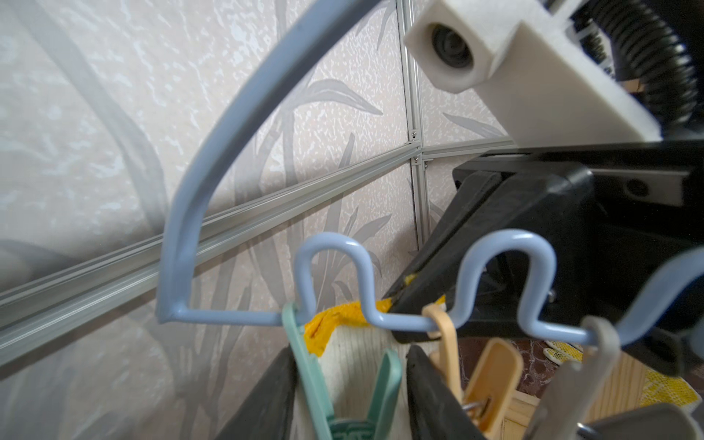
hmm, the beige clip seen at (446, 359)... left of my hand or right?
For the beige clip seen at (446, 359), it's right.
